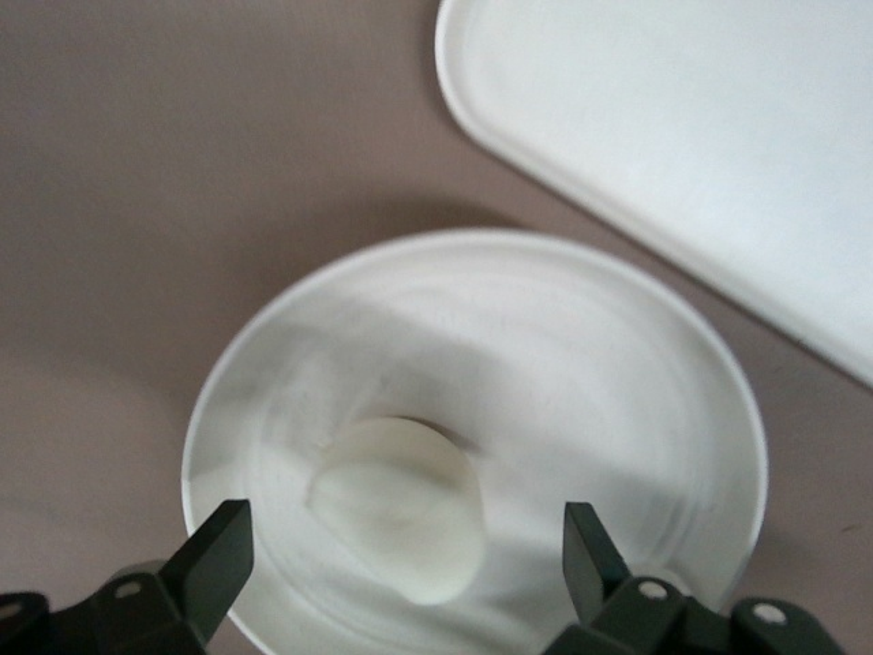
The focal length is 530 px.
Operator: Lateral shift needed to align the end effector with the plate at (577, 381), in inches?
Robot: 2.4 inches right
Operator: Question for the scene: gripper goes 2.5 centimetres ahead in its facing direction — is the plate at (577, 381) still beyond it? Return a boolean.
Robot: True
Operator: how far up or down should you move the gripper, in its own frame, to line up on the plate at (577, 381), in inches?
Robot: 1.6 inches up
